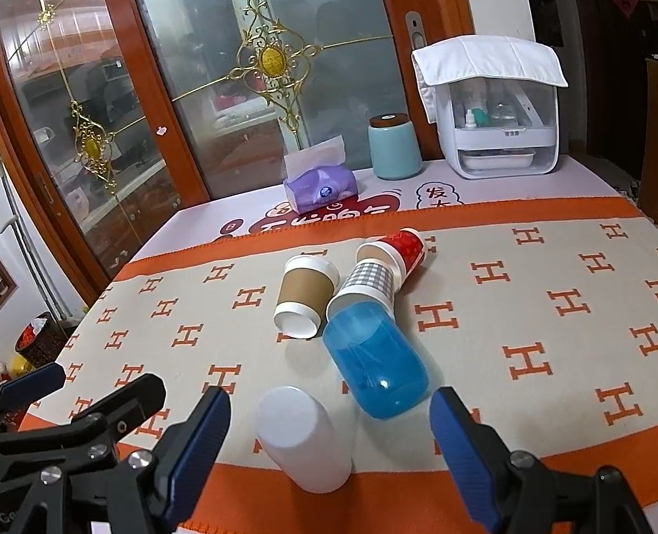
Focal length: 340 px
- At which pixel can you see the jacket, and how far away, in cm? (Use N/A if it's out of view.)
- N/A
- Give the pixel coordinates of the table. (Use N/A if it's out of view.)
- (571, 184)
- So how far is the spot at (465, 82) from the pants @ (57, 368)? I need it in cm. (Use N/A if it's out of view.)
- N/A
